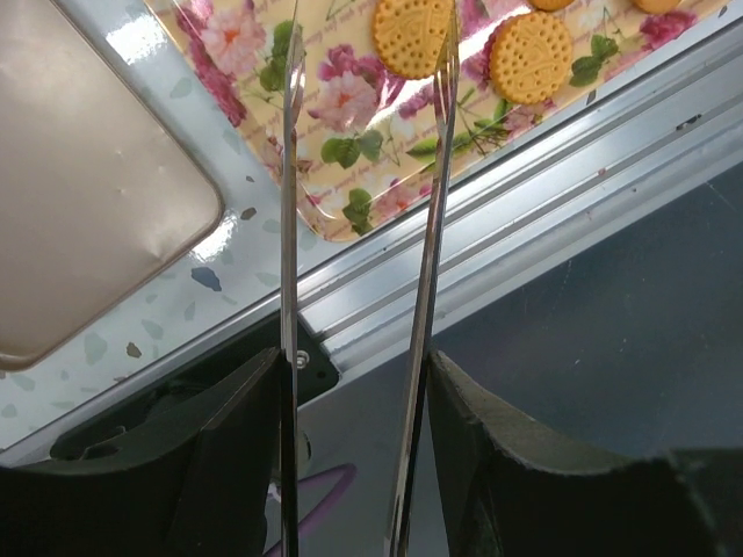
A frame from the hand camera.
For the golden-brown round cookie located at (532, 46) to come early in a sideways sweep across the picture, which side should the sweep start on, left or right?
Right
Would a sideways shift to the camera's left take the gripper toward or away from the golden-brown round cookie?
Away from
